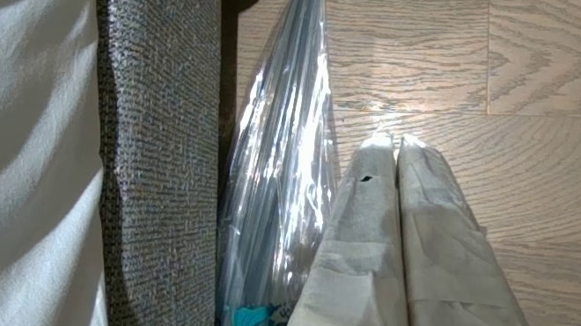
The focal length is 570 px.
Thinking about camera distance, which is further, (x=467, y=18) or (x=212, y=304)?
(x=467, y=18)

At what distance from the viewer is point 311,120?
1.874 ft

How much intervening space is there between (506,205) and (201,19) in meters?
0.353

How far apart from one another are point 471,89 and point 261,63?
0.721 feet

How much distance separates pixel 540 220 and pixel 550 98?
12.6 cm

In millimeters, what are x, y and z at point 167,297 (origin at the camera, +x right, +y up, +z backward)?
(-76, -84, -361)

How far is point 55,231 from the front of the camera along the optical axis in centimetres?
24.1

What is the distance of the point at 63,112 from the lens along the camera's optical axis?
24.7 cm

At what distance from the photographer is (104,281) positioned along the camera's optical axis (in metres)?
0.277

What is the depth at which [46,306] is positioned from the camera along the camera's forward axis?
225 millimetres

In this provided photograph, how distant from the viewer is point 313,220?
1.815 feet

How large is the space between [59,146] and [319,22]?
392 mm

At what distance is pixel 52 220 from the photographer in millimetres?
238

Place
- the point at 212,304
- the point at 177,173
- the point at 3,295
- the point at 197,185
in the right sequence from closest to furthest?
the point at 3,295 < the point at 177,173 < the point at 197,185 < the point at 212,304

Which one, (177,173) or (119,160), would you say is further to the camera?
(177,173)

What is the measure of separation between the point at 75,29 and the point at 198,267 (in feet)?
0.711

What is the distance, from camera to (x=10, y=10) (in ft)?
0.689

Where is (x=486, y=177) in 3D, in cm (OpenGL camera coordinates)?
(20.3, -1.5, -57.4)

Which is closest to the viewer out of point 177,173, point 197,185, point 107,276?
point 107,276

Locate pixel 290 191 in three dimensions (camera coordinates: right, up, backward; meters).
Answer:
(0.001, -0.027, -0.549)

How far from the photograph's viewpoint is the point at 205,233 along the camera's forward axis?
1.471 ft

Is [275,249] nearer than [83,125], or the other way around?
[83,125]

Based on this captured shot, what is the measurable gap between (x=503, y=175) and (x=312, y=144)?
0.656ft
